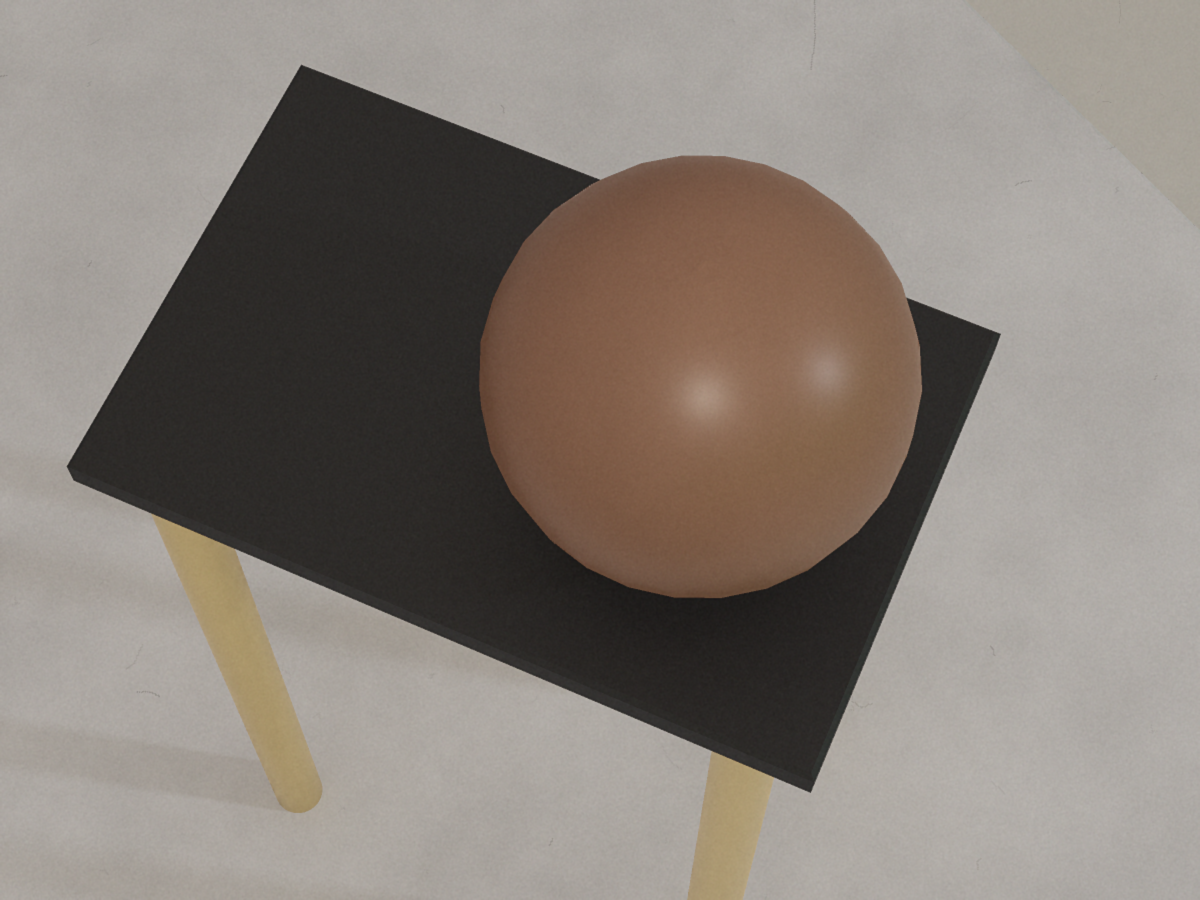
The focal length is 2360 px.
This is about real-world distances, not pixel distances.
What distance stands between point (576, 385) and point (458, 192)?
9.0 centimetres

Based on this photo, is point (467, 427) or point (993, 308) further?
point (993, 308)

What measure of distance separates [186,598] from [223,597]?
0.527 ft

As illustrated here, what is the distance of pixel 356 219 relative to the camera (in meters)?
0.406

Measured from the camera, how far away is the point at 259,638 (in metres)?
0.467

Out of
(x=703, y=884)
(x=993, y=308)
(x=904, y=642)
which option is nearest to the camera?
(x=703, y=884)

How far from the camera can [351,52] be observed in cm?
66.0

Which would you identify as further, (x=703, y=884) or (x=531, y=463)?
(x=703, y=884)

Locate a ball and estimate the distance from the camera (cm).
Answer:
(700, 376), 32.4 cm

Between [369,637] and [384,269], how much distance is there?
204 mm

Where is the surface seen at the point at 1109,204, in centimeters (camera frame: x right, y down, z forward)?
(13.9, -6.7, 64.2)

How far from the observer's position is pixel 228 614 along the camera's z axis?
1.460 ft

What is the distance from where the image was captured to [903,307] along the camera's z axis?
0.345 metres

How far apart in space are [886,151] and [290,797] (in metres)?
0.241

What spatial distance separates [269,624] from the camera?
0.591 meters

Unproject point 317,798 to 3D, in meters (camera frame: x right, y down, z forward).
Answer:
(-0.068, 0.084, 0.570)

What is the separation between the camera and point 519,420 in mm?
338

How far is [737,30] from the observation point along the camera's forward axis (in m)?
0.664
